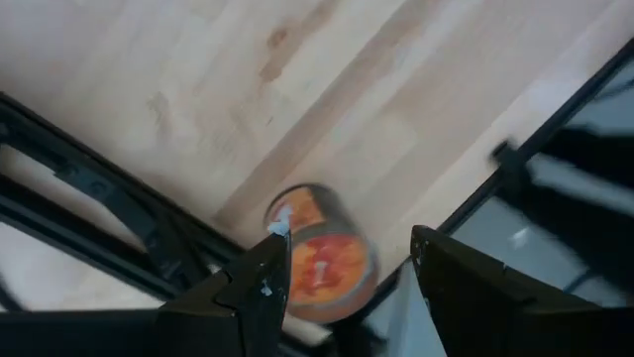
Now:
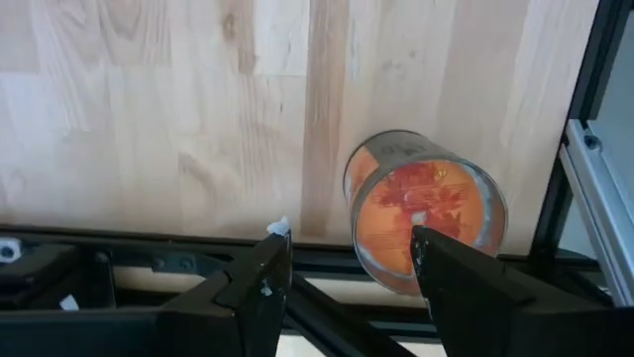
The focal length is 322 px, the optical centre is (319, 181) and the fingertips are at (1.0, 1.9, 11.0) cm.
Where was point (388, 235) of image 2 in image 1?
[298, 268]
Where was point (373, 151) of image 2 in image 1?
[319, 202]
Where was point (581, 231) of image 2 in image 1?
[387, 315]
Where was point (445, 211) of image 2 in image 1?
[337, 269]
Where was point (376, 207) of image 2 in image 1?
[303, 245]
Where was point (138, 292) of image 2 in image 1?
[7, 179]
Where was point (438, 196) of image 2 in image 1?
[340, 258]
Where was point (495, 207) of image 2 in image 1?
[367, 281]
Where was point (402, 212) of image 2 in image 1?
[314, 256]
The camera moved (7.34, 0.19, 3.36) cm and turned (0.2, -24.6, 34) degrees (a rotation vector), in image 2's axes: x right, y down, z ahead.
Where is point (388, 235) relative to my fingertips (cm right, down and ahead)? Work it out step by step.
Same point in image 1: (298, 268)
Lens distortion: small
With the camera's turn undone = (298, 268) rotated by (-0.2, 24.6, -34) degrees = (494, 231)
Shift in x = 494 - 388 = 106 px
Pixels from centre = 494 - 319 = 175 px
Depth = (focal length × move right - pixels from centre × move ahead) / shift = (322 × 7.34 - 175 × 3.36) / 106 = (2363.48 - 588) / 106 = 1775.48 / 106 = 16.7 cm
Right of the camera = (x - centre x) × depth / focal length = (388 - 319) × 16.7 / 322 = 3.6 cm
Down from the camera = (y - centre y) × depth / focal length = (235 - 181) × 16.7 / 322 = 2.8 cm
From the fingertips = (right, down, depth) - fingertips = (3.6, 2.8, 16.7) - (1.0, 1.9, 11.0) = (2.6, 0.9, 5.7) cm
Between the fingers? no
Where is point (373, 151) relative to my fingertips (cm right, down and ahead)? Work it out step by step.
Same point in image 1: (319, 202)
Lens distortion: small
With the camera's turn undone = (319, 202) rotated by (-0.2, 24.6, -34) degrees = (472, 158)
Shift in x = 472 - 373 = 99 px
Pixels from centre = 472 - 319 = 153 px
Depth = (focal length × move right - pixels from centre × move ahead) / shift = (322 × 7.34 - 153 × 3.36) / 99 = (2363.48 - 514.08) / 99 = 1849.4 / 99 = 18.7 cm
Right of the camera = (x - centre x) × depth / focal length = (373 - 319) × 18.7 / 322 = 3.1 cm
Down from the camera = (y - centre y) × depth / focal length = (151 - 181) × 18.7 / 322 = -1.7 cm
From the fingertips = (right, down, depth) - fingertips = (3.1, -1.7, 18.7) - (1.0, 1.9, 11.0) = (2.1, -3.6, 7.7) cm
Between the fingers? no
